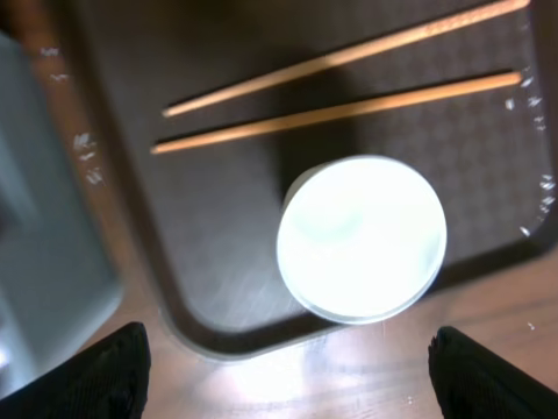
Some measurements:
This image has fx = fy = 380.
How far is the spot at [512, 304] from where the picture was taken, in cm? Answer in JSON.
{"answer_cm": 28.2}
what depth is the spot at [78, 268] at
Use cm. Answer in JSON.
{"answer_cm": 20.8}
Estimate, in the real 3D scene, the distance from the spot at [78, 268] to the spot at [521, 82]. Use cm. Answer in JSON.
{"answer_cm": 30.0}
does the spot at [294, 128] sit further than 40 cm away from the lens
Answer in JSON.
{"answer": false}
